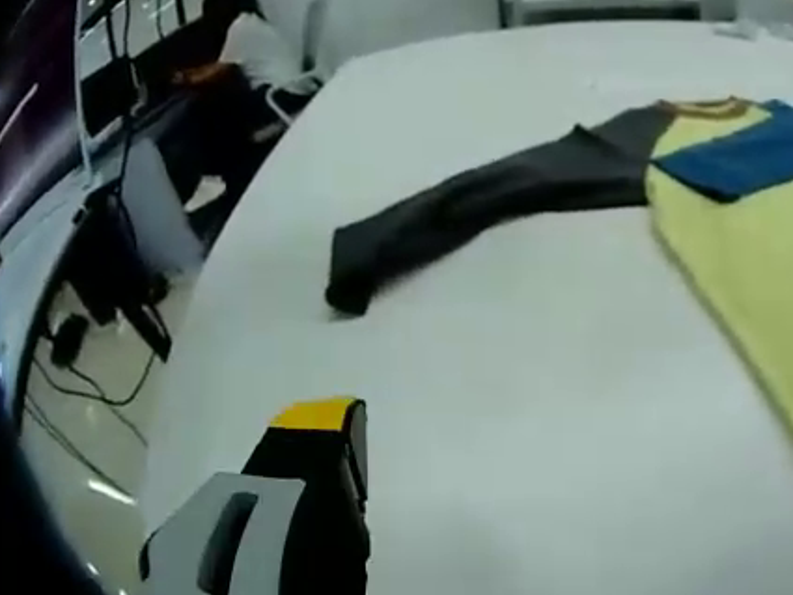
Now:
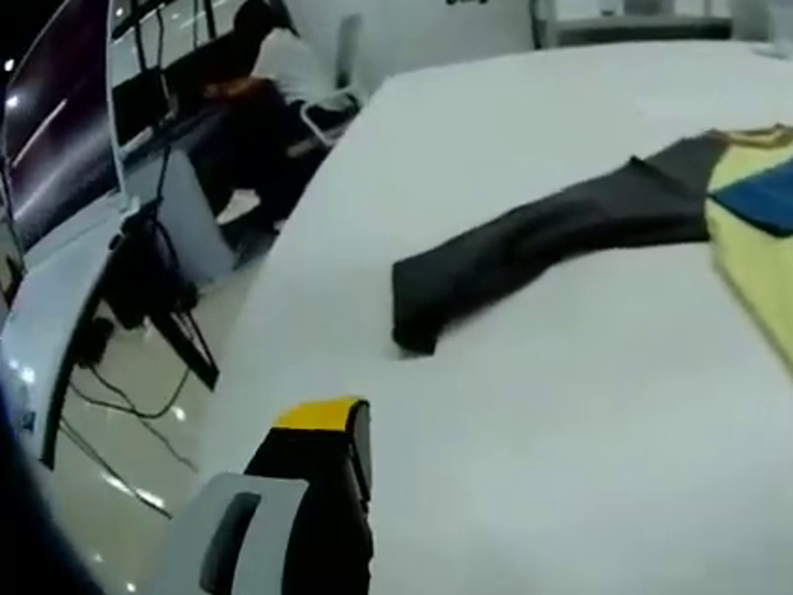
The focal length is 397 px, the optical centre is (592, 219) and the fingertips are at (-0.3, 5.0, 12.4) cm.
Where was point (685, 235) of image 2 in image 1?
[623, 200]
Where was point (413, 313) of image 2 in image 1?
[346, 275]
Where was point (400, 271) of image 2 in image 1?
[340, 237]
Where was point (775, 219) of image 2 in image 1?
[718, 184]
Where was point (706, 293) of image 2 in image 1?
[641, 257]
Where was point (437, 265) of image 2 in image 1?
[375, 230]
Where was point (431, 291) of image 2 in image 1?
[366, 255]
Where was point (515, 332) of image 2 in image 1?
[445, 293]
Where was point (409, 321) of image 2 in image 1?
[342, 283]
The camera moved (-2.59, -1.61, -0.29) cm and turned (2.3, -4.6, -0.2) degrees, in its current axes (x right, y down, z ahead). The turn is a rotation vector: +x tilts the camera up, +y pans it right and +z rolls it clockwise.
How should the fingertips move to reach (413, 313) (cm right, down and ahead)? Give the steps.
In image 1: (346, 275)
Lens distortion: too large to triangulate
Estimated depth: about 23.5 cm
Right of the camera: about -11.6 cm
Down from the camera: about 6.1 cm
From the fingertips = (right, down, depth) - fingertips = (-11.6, 6.1, 23.5) - (-0.3, 5.0, 12.4) = (-11.3, 1.1, 11.1) cm
Would the fingertips close on that exact spot? no
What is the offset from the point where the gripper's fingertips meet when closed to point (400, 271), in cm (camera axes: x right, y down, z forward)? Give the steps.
In image 1: (340, 237)
Lens distortion: too large to triangulate
Estimated depth: about 28.6 cm
Right of the camera: about -15.2 cm
Down from the camera: about 4.1 cm
From the fingertips = (right, down, depth) - fingertips = (-15.2, 4.1, 28.6) - (-0.3, 5.0, 12.4) = (-14.9, -0.9, 16.2) cm
Would the fingertips close on that exact spot? no
